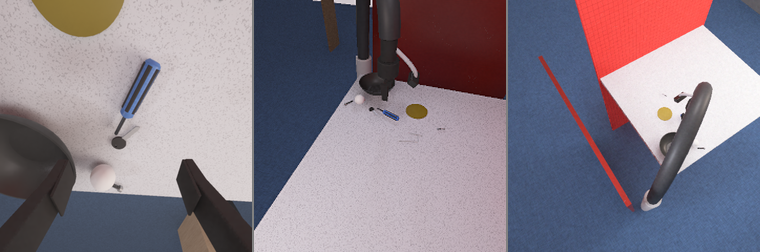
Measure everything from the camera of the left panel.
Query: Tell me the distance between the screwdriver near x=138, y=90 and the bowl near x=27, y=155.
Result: ~0.219 m
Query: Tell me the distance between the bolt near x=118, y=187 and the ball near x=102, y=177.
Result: ~0.075 m
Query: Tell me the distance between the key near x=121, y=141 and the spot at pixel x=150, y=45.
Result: ~0.133 m
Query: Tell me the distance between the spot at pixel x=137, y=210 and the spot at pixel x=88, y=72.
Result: ~2.346 m
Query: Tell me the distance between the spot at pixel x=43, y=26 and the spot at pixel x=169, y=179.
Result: ~0.296 m
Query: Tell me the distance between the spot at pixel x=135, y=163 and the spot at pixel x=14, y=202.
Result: ~2.655 m
